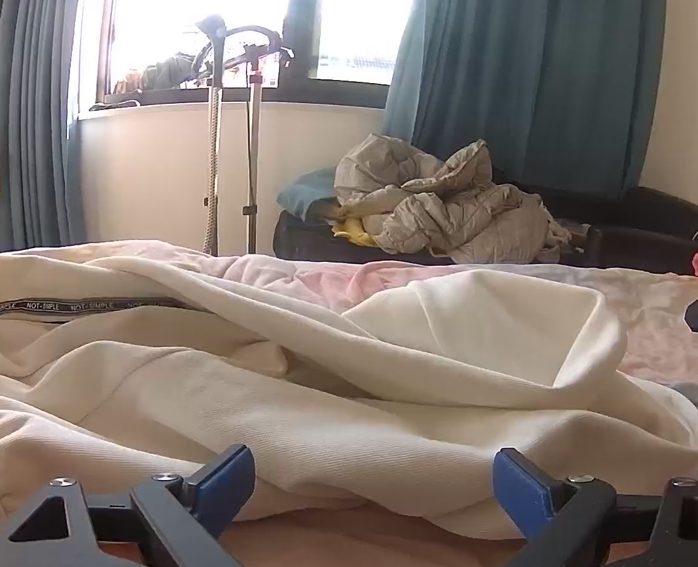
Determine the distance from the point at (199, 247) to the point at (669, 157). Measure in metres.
2.03 m

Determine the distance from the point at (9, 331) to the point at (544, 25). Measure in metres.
1.94 m

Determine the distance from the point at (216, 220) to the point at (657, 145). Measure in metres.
1.92 m

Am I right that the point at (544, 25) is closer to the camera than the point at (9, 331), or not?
no

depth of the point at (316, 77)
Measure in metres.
1.75 m

